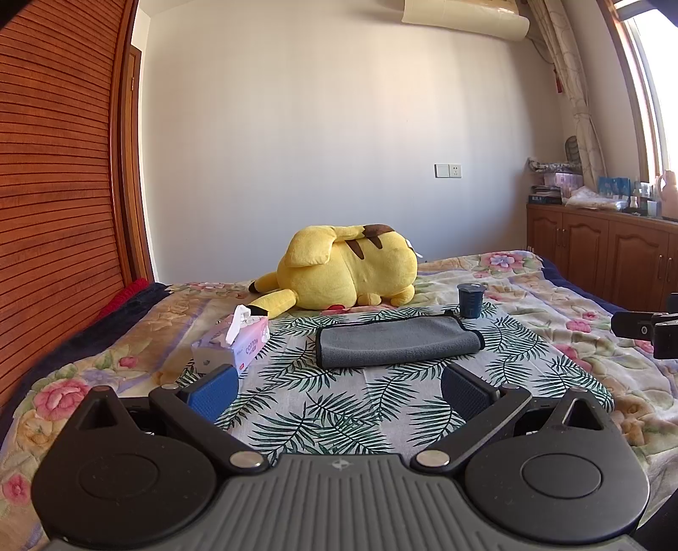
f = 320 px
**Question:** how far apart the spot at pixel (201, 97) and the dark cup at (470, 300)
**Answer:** The vector from the spot at pixel (201, 97) to the dark cup at (470, 300) has a length of 185.6 cm.

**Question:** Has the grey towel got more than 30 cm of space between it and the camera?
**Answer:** yep

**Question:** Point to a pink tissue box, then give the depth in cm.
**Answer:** (237, 343), 48.5 cm

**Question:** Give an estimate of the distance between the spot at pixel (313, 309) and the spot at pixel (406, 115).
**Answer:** The straight-line distance between the spot at pixel (313, 309) and the spot at pixel (406, 115) is 141.6 cm.

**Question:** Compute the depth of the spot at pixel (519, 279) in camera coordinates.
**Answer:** By my estimate, the spot at pixel (519, 279) is 93.6 cm from the camera.

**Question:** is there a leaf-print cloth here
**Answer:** yep

